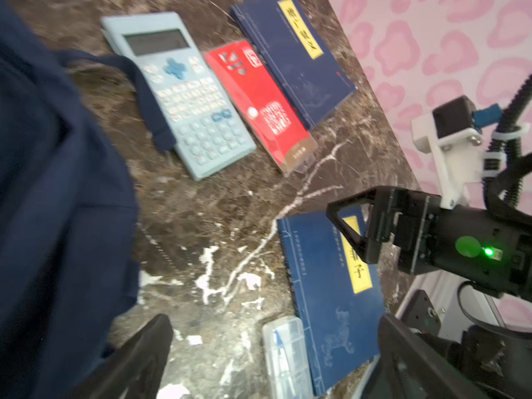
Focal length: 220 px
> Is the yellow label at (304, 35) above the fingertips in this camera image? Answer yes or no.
yes
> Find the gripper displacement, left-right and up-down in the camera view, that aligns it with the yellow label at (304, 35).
56 mm to the right, 147 mm up
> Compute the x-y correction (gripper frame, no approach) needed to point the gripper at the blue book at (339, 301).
88 mm to the right, 148 mm down
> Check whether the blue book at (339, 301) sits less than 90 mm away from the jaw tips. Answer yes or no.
no
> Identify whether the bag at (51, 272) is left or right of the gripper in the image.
left
